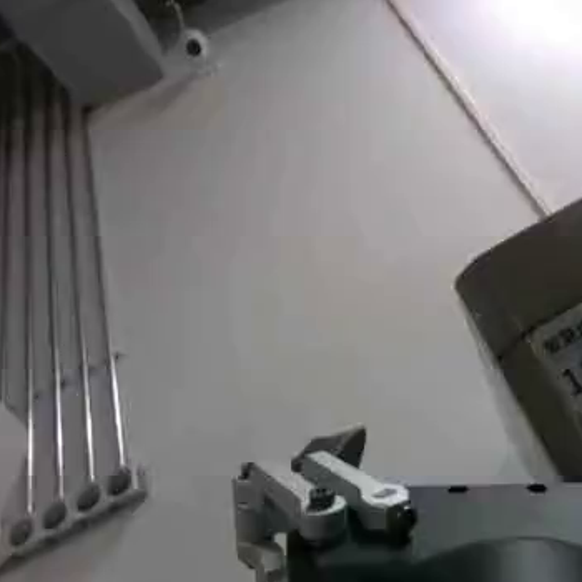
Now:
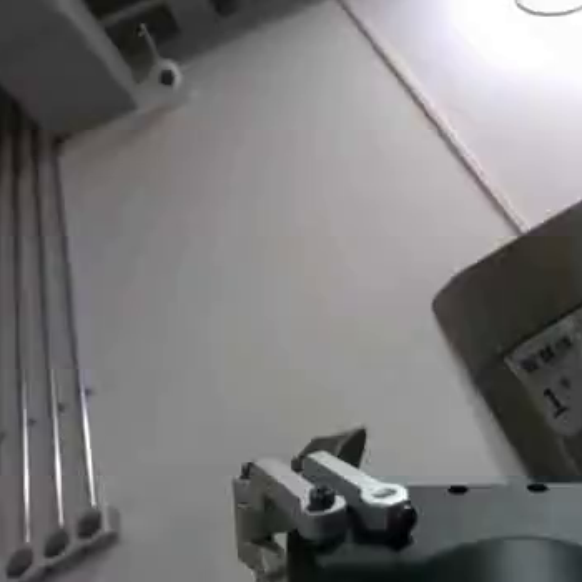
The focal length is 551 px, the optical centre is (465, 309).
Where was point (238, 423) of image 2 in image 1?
[260, 392]
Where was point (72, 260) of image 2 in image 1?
[101, 228]
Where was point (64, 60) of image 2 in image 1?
[94, 28]
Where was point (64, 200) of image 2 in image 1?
[93, 168]
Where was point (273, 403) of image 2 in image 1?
[294, 373]
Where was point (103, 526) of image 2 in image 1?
[133, 484]
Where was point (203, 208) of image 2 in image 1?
[229, 180]
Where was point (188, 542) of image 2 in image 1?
[212, 504]
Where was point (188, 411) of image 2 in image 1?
[212, 379]
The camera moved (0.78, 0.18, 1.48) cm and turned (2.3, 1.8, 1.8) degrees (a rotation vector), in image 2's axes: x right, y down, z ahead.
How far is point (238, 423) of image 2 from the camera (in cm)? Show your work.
Match in image 1: (260, 392)
Lens distortion: small
Corrected for the turn = (260, 392) rotated by (-2.3, -1.8, -1.8) degrees = (242, 423)
Shift in x = 242 - 238 = 4 px, too small to triangulate
Depth by eye ≈ 161.2 cm
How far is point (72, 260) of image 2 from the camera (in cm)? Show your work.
Match in image 1: (101, 228)
Lens distortion: small
Corrected for the turn = (101, 228) rotated by (-2.3, -1.8, -1.8) degrees = (75, 261)
Shift in x = 75 - 72 = 3 px, too small to triangulate
Depth by eye ≈ 210.6 cm
